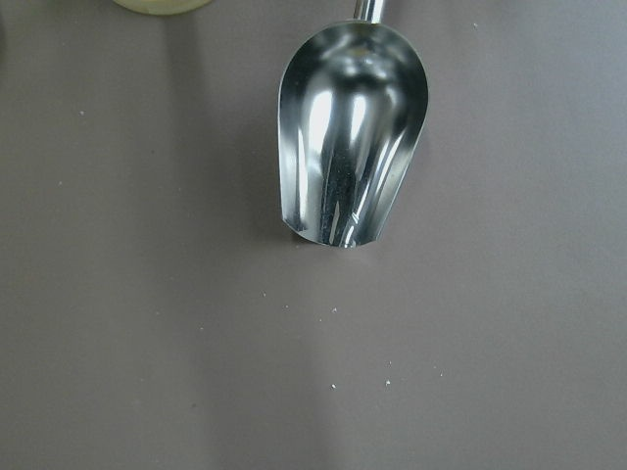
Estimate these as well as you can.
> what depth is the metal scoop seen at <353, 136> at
12.1 in.
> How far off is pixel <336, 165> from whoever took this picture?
About 12.2 in.
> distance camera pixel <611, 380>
Approximately 12.3 in.
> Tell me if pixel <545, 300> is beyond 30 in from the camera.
no
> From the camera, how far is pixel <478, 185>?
The camera is 12.7 in from pixel <478, 185>.
